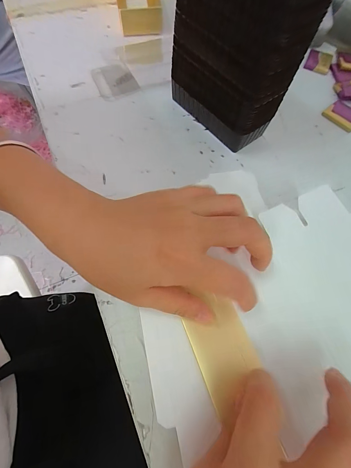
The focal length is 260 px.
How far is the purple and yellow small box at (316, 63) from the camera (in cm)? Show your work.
Endpoints: (305, 61), (329, 69)
Physical size: about 3.4 cm
Size in pixels = sqrt((329 - 305)^2 + (69 - 61)^2) = 25 px
Distance from the camera = focal length * physical size / size in pixels = 260 * 3.4 / 25 = 35.4 cm
